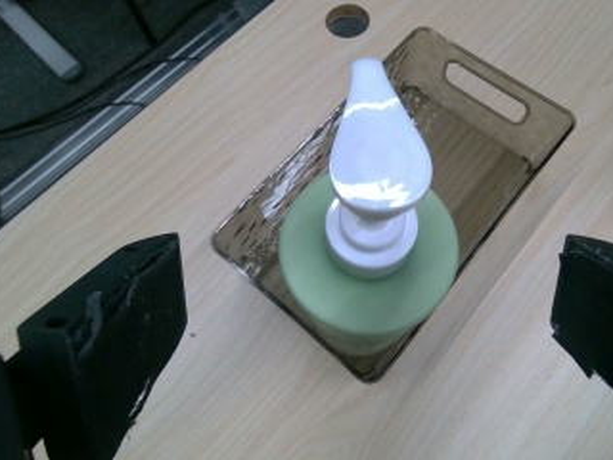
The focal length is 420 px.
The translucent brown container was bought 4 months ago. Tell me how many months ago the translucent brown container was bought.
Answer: The translucent brown container was bought 4 months ago.
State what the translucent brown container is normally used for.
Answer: It is normally used for holding and organizing small items.
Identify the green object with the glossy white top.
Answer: It is a pump dispenser bottle.
Guess how far the bottle at [311, 282] is from the lens. Use millimeters.
Answer: 177
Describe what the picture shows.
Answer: A green pump bottle with a white top stands in a translucent brown tray on a light wooden table, with dark gripper fingers at the left and right edges.
Give me the range from the camera to the spot at [567, 98]. Use millimeters.
Answer: 402
